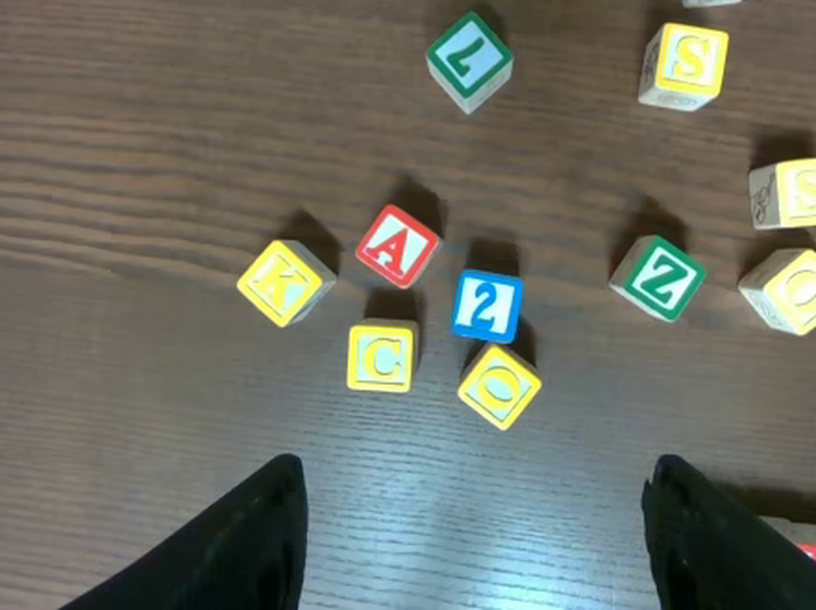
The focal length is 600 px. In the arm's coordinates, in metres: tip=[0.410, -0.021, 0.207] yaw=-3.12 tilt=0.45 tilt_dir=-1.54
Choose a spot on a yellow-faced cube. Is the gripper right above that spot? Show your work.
Yellow-faced cube: pixel (500, 385)
Spot straight below the gripper: (468, 340)
Error right in the image ≈ 0.015 m
Error up in the image ≈ -0.017 m
Image right, in the arm's axes = (cos(yaw), sin(yaw)) = (cos(-3.12), sin(-3.12)) = (-1.000, -0.022)
Image up, in the arm's axes = (-sin(yaw), cos(yaw)) = (0.022, -1.000)
Move = error right × image right + error up × image up = 0.015 × (-1.000, -0.022) + (-0.017) × (0.022, -1.000) = (-0.015, 0.017) m
New position = tip + move = (0.410, -0.021) + (-0.015, 0.017) = (0.395, -0.004) m
Length of the move = √((-0.015)² + 0.017²) = 0.023 m
Lined up (within 0.02 m)? 0.023 ≥ 0.02, so no
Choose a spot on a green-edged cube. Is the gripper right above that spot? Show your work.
Green-edged cube: pixel (657, 278)
Spot straight below the gripper: (468, 340)
Error right in the image ≈ 0.087 m
Error up in the image ≈ 0.033 m
Image right, in the arm's axes = (cos(yaw), sin(yaw)) = (cos(-3.12), sin(-3.12)) = (-1.000, -0.022)
Image up, in the arm's axes = (-sin(yaw), cos(yaw)) = (0.022, -1.000)
Move = error right × image right + error up × image up = 0.087 × (-1.000, -0.022) + 0.033 × (0.022, -1.000) = (-0.086, -0.035) m
New position = tip + move = (0.410, -0.021) + (-0.086, -0.035) = (0.324, -0.056) m
Length of the move = √((-0.086)² + (-0.035)²) = 0.093 m
Lined up (within 0.02 m)? 0.093 ≥ 0.02, so no
